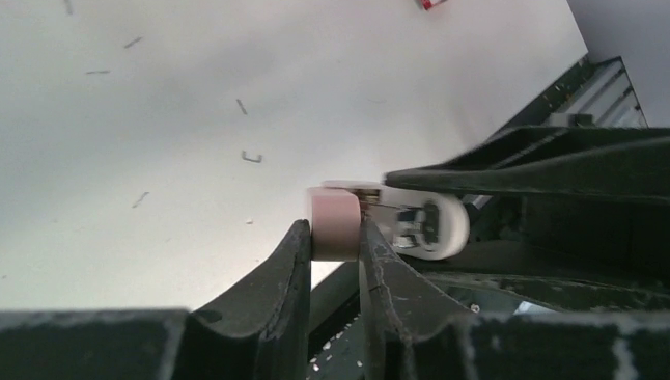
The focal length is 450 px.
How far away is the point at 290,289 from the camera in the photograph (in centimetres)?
8.9

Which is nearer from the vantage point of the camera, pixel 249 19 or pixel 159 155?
pixel 159 155

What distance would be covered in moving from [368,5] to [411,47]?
5.6 cm

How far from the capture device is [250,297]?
0.278ft

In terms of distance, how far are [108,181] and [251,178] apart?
0.303 ft

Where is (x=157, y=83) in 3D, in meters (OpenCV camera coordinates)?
(-0.118, -0.070, 0.296)

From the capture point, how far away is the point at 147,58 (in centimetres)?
29.4

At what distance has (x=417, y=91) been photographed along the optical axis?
41.4 centimetres

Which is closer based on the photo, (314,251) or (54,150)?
(314,251)

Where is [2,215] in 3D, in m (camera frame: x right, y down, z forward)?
(-0.183, 0.014, 0.247)

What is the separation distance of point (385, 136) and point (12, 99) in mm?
265

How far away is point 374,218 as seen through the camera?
17.3 cm

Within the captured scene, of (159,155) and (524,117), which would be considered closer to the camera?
(159,155)

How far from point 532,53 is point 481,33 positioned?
8.6 cm

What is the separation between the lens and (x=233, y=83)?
323mm

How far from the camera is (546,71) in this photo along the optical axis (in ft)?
1.72

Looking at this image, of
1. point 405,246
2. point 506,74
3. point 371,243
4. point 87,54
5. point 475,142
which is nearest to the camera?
point 371,243

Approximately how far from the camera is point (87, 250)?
0.874ft

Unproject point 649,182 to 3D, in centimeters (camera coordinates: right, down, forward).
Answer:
(10.0, -0.2, 13.9)

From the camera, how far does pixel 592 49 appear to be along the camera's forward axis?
0.63m

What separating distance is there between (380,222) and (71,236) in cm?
19.5

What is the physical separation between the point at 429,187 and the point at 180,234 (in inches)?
7.52

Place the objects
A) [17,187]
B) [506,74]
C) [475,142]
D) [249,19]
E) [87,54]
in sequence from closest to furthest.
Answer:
[17,187], [87,54], [249,19], [475,142], [506,74]
